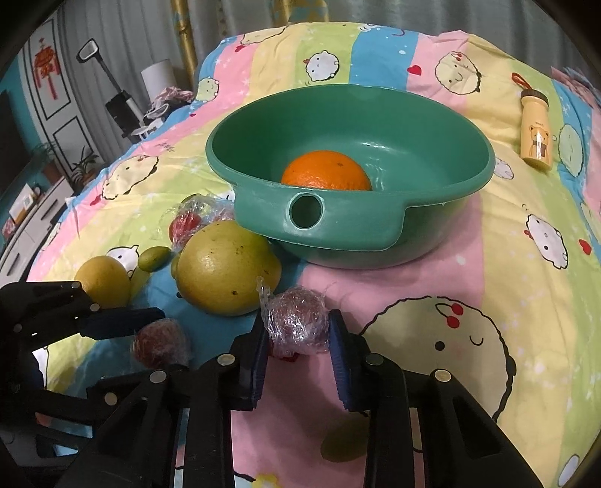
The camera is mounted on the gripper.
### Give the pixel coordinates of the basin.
<443, 210>

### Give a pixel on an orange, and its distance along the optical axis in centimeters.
<326, 173>, 13.9 centimeters

